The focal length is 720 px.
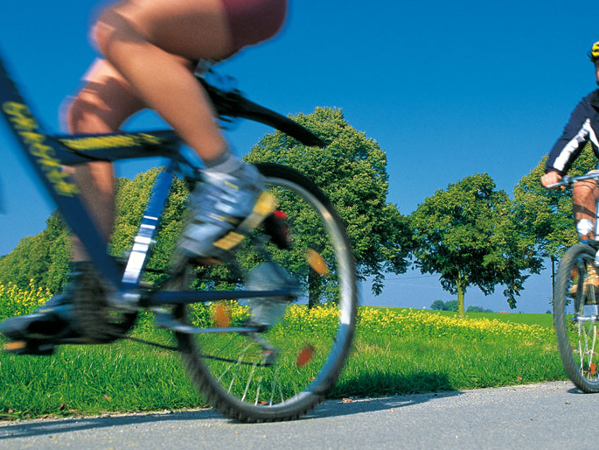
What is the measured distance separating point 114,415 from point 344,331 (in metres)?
1.00

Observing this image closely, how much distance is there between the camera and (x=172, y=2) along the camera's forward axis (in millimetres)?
2227

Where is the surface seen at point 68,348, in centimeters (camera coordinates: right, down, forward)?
(-144, 77, 450)

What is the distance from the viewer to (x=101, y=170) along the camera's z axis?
2342mm

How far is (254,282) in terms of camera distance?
2792mm

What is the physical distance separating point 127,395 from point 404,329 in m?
9.74

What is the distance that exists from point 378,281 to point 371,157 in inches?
246

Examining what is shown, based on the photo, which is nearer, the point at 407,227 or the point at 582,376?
the point at 582,376

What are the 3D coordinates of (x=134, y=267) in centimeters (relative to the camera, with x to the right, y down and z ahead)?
(-51, 13, 222)

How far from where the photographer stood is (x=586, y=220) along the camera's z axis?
446 cm

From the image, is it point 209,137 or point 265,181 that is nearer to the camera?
point 209,137

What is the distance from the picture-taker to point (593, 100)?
4.92 meters

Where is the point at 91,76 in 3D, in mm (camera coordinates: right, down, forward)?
(-735, -524, 2549)

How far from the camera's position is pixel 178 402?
3056mm

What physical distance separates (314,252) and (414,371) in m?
1.68

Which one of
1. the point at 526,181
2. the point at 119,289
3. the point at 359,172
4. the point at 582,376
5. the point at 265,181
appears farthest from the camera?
the point at 526,181

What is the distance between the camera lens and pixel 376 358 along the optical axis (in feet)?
18.6

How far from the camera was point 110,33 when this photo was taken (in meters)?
2.26

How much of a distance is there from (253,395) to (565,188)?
9.60 feet

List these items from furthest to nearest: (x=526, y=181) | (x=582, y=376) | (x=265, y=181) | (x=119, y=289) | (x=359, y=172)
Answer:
(x=526, y=181) > (x=359, y=172) > (x=582, y=376) > (x=265, y=181) > (x=119, y=289)

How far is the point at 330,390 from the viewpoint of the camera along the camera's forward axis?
3.22 m

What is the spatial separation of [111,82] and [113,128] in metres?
0.16
